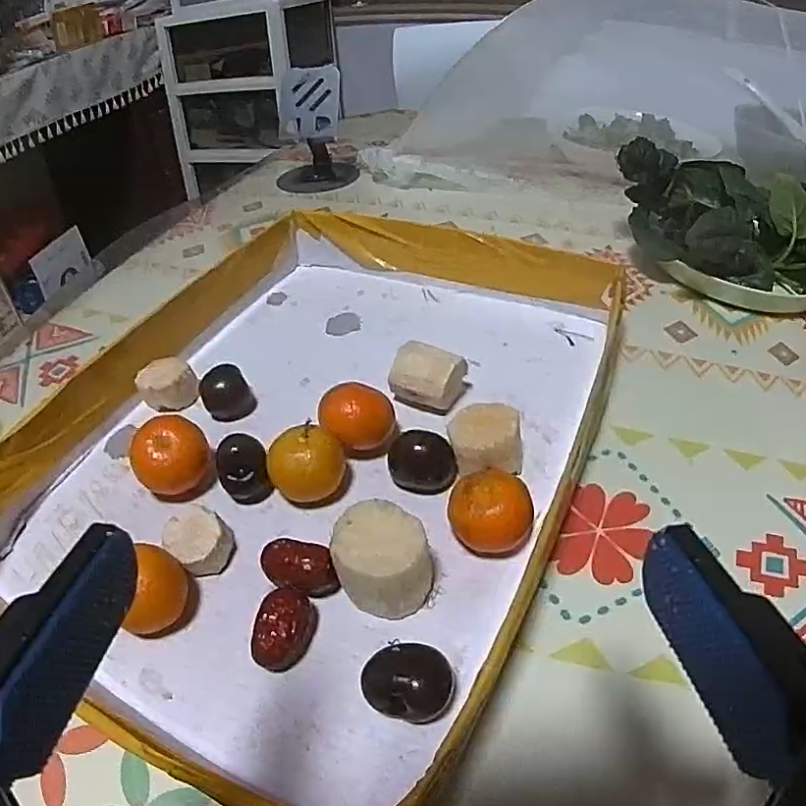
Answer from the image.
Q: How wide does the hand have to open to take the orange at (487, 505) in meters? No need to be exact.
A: 0.03 m
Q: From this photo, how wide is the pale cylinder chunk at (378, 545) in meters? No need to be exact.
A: 0.03 m
